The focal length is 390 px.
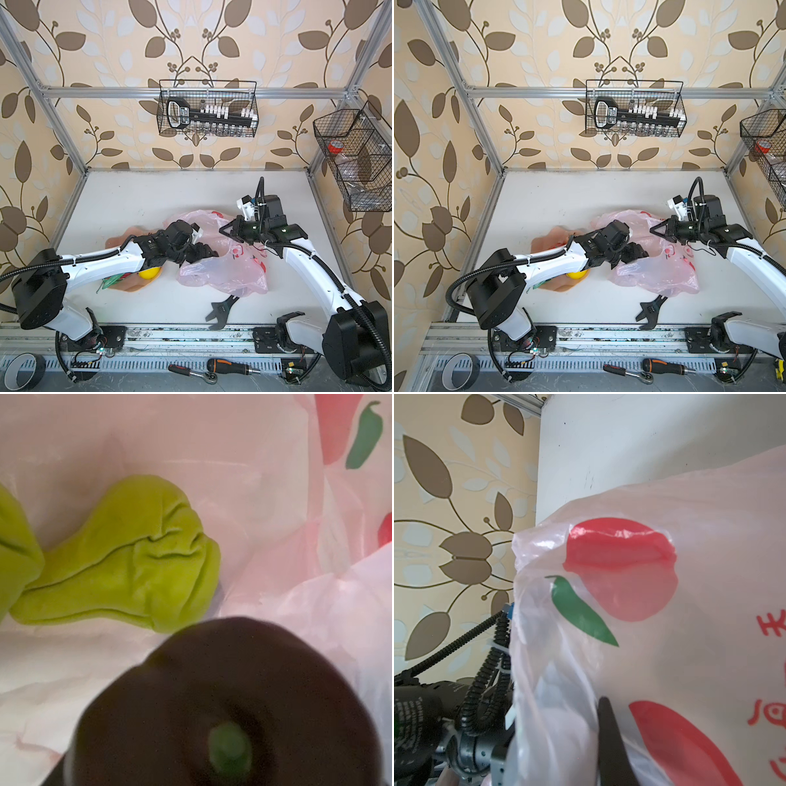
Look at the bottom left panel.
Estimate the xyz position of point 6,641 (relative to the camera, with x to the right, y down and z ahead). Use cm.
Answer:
(-8.2, 2.0, 17.7)

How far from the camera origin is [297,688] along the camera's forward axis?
0.07m

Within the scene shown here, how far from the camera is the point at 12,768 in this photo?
0.20 meters

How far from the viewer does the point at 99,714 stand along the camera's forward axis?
72mm

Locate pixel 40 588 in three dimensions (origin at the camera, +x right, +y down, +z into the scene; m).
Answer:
(-0.064, -0.001, 0.163)

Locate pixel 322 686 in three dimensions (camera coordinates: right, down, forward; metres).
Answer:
(0.023, 0.016, 0.070)

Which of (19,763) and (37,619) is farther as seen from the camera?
(19,763)

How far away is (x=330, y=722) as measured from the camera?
0.07 metres

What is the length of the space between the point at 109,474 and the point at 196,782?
0.496ft

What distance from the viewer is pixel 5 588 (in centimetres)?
11.8

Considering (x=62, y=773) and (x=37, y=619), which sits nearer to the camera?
(x=62, y=773)

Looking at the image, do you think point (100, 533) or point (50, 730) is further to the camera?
point (50, 730)

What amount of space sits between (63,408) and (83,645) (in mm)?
108

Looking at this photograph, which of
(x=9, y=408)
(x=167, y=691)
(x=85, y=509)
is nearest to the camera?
(x=167, y=691)

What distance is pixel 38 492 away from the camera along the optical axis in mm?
164

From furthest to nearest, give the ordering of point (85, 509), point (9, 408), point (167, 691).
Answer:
point (85, 509)
point (9, 408)
point (167, 691)

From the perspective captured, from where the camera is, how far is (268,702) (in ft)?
0.22

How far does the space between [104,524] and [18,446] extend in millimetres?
44

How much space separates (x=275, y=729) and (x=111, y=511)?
12.0cm

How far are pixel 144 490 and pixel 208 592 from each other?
0.171 ft

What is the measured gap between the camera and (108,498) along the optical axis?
169mm

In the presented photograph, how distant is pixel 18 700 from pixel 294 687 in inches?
6.26

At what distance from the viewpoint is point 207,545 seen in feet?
0.58
